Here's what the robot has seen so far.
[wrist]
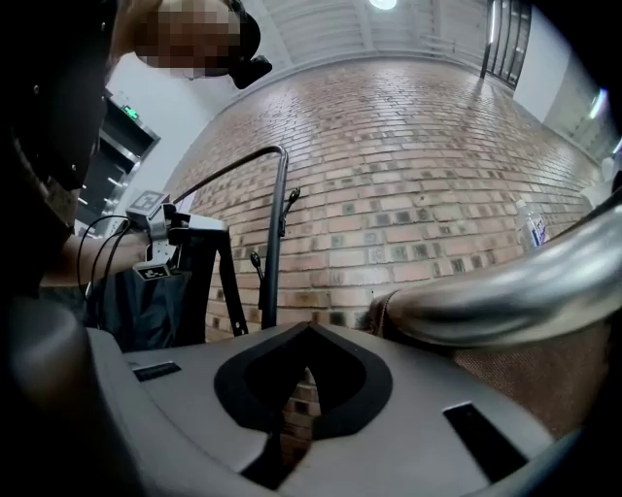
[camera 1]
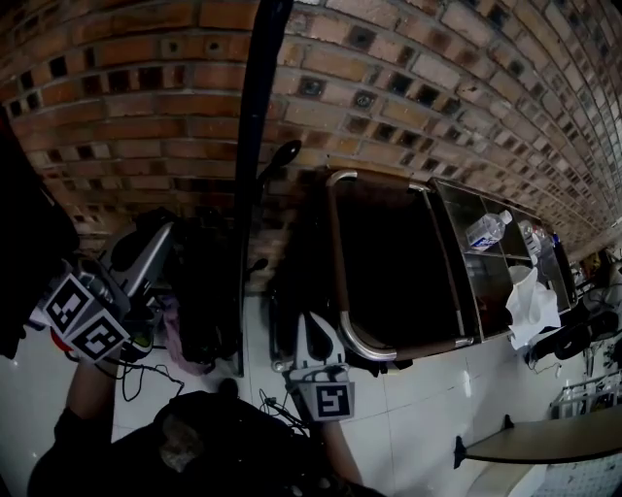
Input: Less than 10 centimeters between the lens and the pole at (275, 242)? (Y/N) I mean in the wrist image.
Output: N
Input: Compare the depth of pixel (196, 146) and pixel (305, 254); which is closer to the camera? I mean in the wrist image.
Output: pixel (305, 254)
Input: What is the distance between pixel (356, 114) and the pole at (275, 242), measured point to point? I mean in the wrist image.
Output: about 105.6 centimeters
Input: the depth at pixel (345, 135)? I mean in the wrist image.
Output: about 68.6 centimeters
